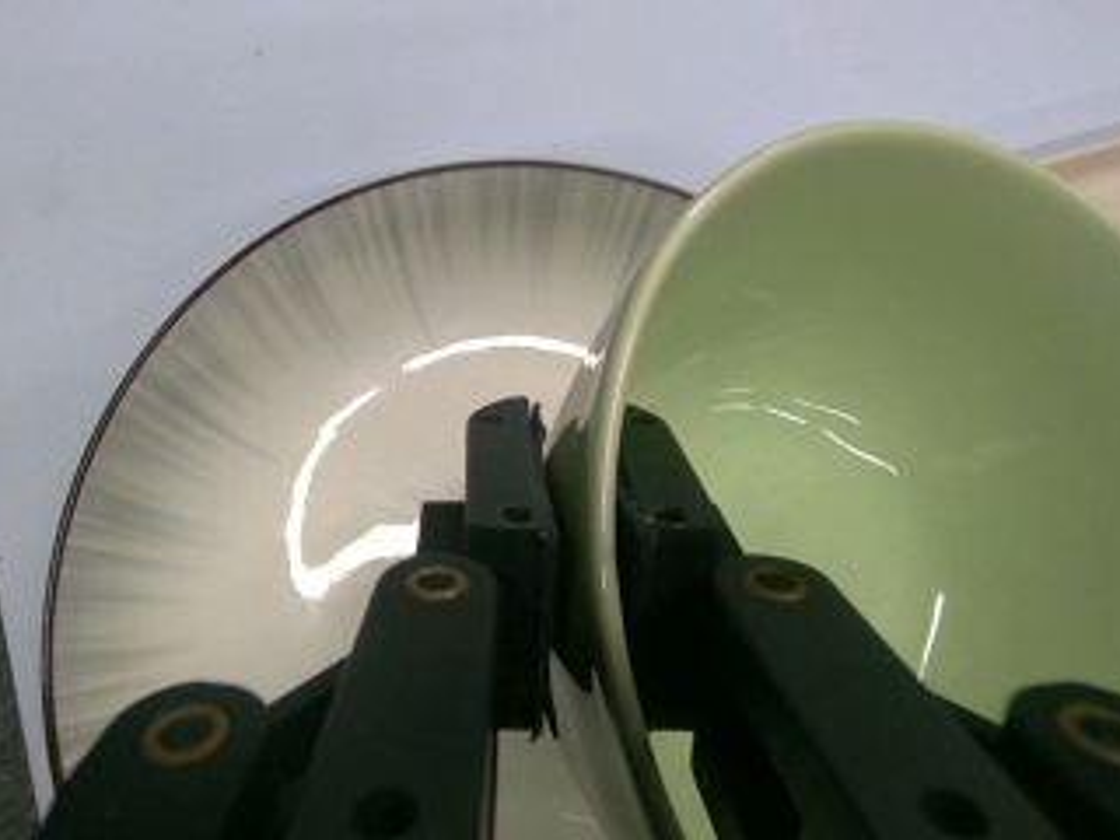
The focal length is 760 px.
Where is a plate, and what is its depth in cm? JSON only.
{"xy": [414, 306], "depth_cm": 17.0}
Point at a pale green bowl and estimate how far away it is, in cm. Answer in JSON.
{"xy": [922, 358], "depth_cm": 12.0}
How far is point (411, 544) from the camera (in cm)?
16.2
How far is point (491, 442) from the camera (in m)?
0.09
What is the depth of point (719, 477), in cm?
14.8
